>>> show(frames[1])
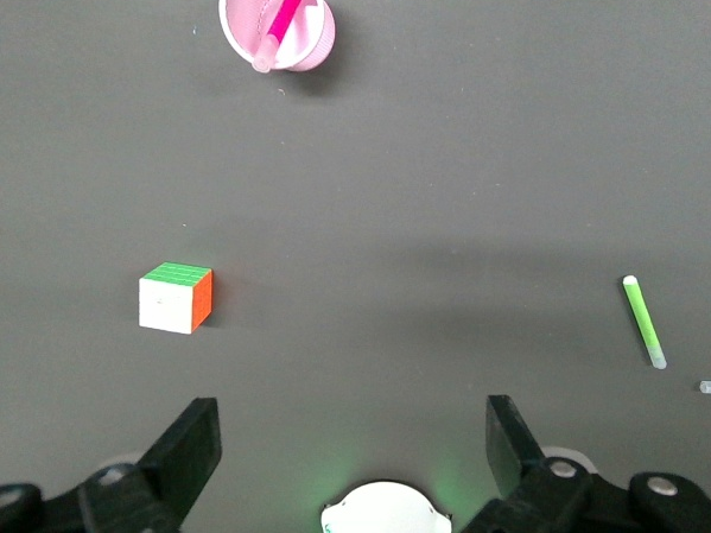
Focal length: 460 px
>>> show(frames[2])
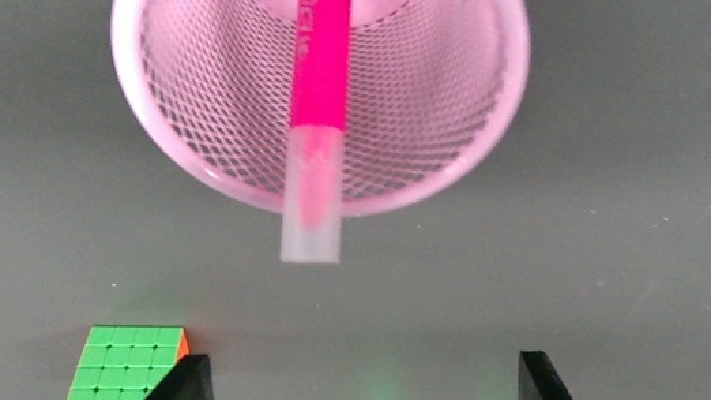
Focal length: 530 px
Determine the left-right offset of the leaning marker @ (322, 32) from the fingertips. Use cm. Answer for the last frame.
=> 0.9 centimetres left.
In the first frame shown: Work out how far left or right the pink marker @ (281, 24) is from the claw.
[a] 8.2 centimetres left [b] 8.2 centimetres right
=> [a] 8.2 centimetres left
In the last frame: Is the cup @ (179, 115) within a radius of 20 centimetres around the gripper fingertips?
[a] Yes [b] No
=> [a] Yes
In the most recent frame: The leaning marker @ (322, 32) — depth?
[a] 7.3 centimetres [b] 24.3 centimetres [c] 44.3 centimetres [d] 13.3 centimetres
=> [d] 13.3 centimetres
